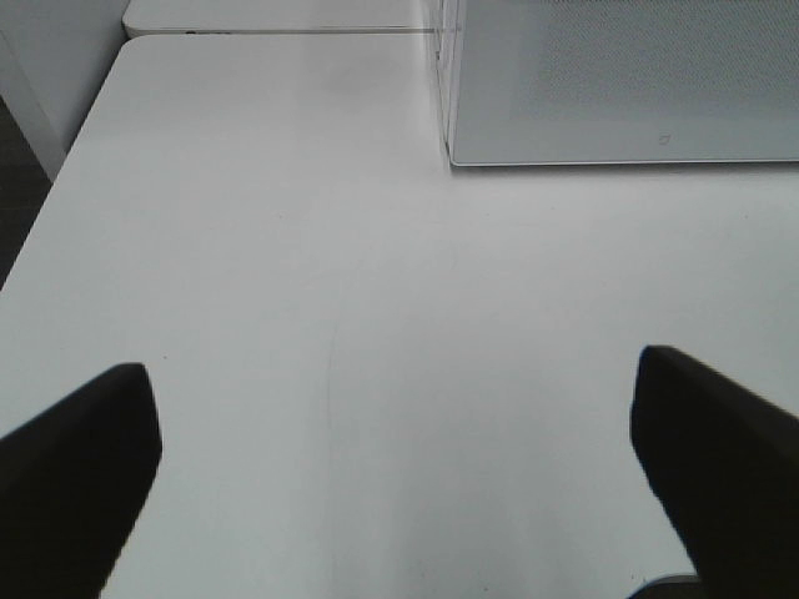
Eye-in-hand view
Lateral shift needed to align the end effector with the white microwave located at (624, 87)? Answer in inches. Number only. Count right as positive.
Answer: +7.1
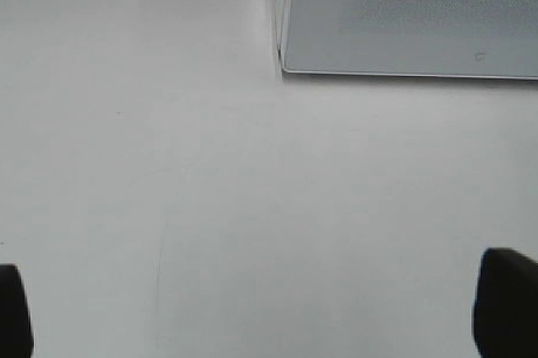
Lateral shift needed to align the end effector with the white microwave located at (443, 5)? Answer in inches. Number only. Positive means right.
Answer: +6.3
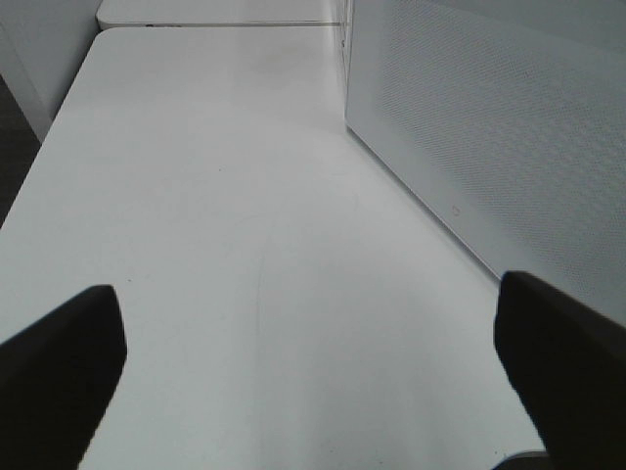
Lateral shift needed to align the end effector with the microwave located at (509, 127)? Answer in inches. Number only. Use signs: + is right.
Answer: +5.5
